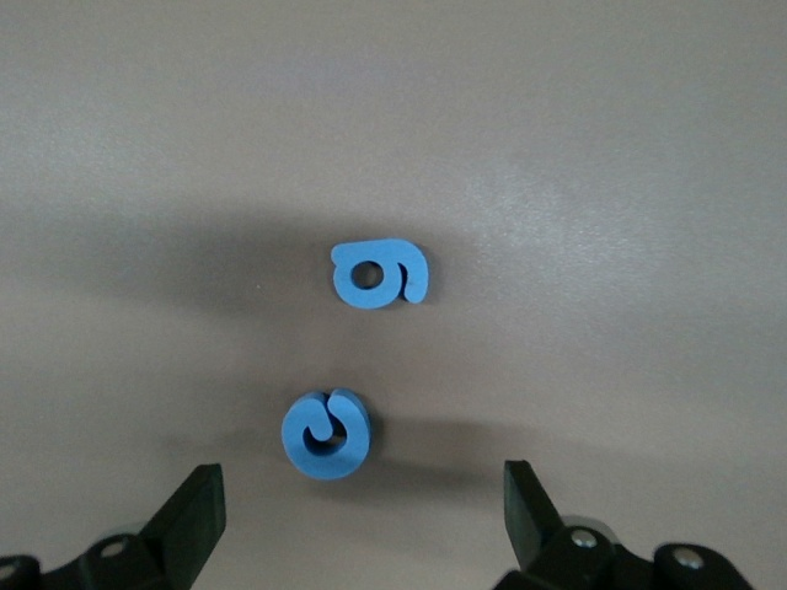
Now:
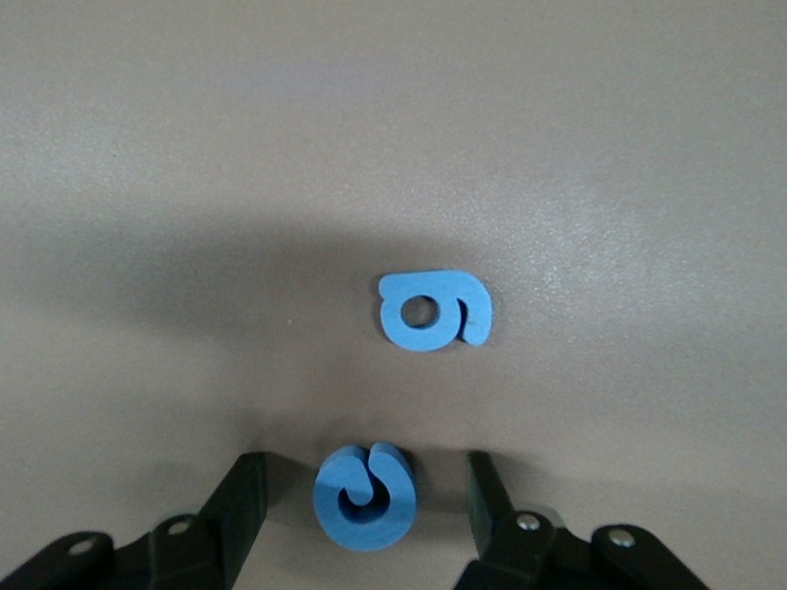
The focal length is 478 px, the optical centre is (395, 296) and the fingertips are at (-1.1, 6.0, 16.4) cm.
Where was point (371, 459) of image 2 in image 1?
[330, 401]
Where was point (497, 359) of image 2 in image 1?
[436, 315]
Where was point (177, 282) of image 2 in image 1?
[162, 254]
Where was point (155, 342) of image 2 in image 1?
[145, 307]
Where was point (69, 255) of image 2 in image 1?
[69, 233]
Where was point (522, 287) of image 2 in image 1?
[455, 252]
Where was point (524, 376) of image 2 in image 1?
[462, 331]
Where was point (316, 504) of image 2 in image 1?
[284, 440]
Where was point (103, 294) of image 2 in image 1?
[99, 267]
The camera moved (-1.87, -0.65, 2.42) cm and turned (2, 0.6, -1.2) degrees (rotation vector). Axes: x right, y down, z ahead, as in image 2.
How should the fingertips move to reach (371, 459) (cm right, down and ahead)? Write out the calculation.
Match in image 1: (330, 401)
Lens distortion: small
With the camera's turn undone = (330, 401) rotated by (-2, -0.6, 1.2) degrees = (322, 417)
Parallax in x = 322 − 371 = -49 px
Pixels from centre = 322 − 395 = -73 px
Depth = (focal length × move right − pixels from centre × move ahead) ÷ parallax = (478 × (-1.87) − (-73) × 2.42) ÷ (-49) = (-893.86 − (-176.66)) ÷ (-49) = -717.2 ÷ (-49) = 14.6 cm
Right of the camera = (x − centre x) × depth ÷ focal length = (371 − 395) × 14.6 ÷ 478 = -0.7 cm
Down from the camera = (y − centre y) × depth ÷ focal length = (459 − 296) × 14.6 ÷ 478 = 5.0 cm
Offset = (right, down, depth) − fingertips = (-0.7, 5.0, 14.6) − (-1.1, 6.0, 16.4) = (0.4, -1.0, -1.8) cm
Between the fingers? maybe
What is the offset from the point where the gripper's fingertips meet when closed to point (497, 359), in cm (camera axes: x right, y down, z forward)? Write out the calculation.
Match in image 1: (436, 315)
Lens distortion: small
With the camera's turn undone = (436, 315) rotated by (-2, -0.6, 1.2) degrees = (430, 333)
Parallax in x = 430 − 497 = -67 px
Pixels from centre = 430 − 395 = 35 px
Depth = (focal length × move right − pixels from centre × move ahead) ÷ parallax = (478 × (-1.87) − 35 × 2.42) ÷ (-67) = (-893.86 − 84.7) ÷ (-67) = -978.56 ÷ (-67) = 14.6 cm
Right of the camera = (x − centre x) × depth ÷ focal length = (497 − 395) × 14.6 ÷ 478 = 3.1 cm
Down from the camera = (y − centre y) × depth ÷ focal length = (359 − 296) × 14.6 ÷ 478 = 1.9 cm
Offset = (right, down, depth) − fingertips = (3.1, 1.9, 14.6) − (-1.1, 6.0, 16.4) = (4.2, -4.1, -1.8) cm
Between the fingers? no
